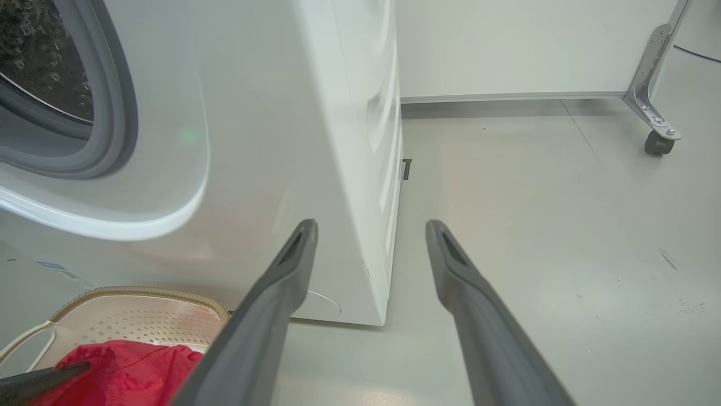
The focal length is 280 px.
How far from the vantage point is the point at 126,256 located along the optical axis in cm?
36.6

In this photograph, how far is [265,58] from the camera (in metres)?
0.15

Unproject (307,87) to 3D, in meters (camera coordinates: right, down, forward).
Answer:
(-0.028, -0.079, 0.160)

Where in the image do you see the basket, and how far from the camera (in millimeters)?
(135,292), 380 millimeters

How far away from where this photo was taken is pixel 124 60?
185mm

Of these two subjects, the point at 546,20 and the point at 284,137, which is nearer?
the point at 284,137

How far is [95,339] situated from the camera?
0.41m

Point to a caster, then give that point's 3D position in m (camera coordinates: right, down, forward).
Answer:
[655,140], at (0.710, -0.195, 0.615)

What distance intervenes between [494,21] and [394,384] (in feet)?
2.68

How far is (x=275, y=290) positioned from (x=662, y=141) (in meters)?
0.93

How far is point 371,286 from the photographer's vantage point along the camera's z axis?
0.33 meters

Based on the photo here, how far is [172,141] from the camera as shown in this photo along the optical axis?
0.23 m

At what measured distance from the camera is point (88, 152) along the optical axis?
25.5cm

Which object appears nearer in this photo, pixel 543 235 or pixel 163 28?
pixel 163 28

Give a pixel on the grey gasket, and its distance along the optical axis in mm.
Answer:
(113, 112), 214 mm

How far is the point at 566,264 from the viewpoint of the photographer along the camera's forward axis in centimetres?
47.5

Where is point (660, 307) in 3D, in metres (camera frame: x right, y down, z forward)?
(0.466, 0.129, 0.396)

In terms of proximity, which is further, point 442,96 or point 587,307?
point 442,96

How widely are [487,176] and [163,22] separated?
677 mm

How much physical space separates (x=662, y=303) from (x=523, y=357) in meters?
0.56
